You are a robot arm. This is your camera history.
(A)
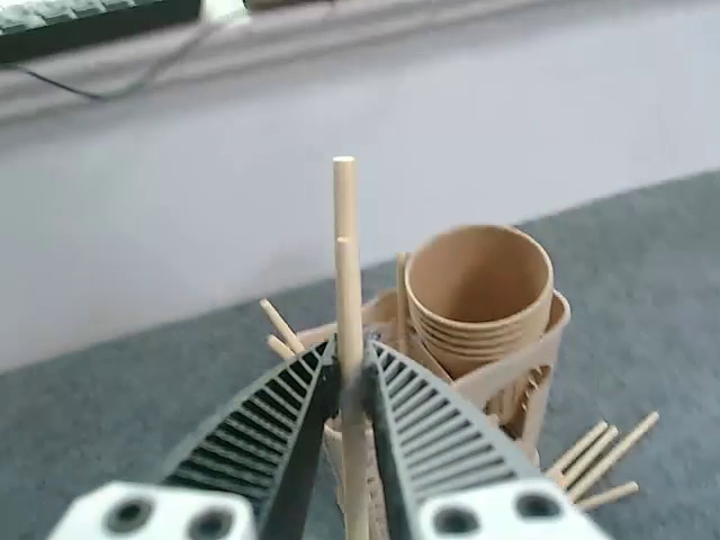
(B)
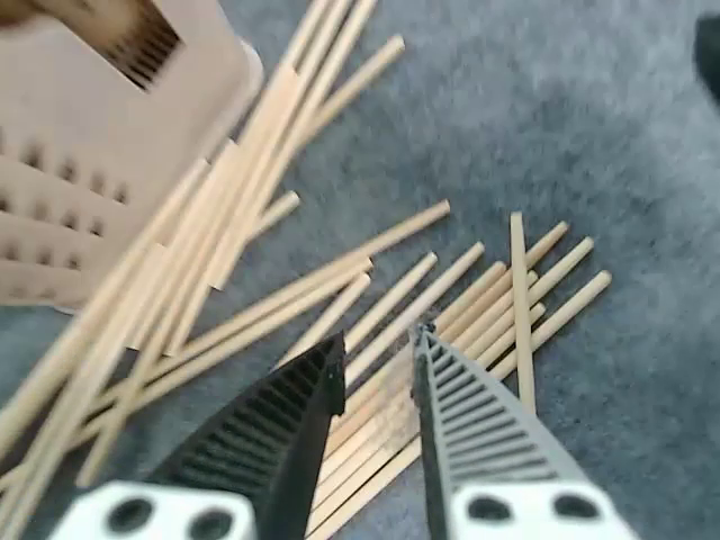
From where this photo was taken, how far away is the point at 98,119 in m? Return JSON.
{"value_m": 0.159}
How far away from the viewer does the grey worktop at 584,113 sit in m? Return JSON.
{"value_m": 0.206}
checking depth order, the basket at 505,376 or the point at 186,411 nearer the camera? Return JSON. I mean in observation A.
{"value": "basket at 505,376"}
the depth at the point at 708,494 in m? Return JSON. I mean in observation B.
{"value_m": 0.187}
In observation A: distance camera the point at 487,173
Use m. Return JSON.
{"value_m": 0.535}
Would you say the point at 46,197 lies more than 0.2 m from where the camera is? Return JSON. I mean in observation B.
{"value": false}
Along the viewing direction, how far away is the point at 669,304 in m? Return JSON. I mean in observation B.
{"value_m": 0.195}
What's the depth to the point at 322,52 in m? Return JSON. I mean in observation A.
{"value_m": 0.407}
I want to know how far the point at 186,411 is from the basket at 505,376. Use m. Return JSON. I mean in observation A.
{"value_m": 0.303}
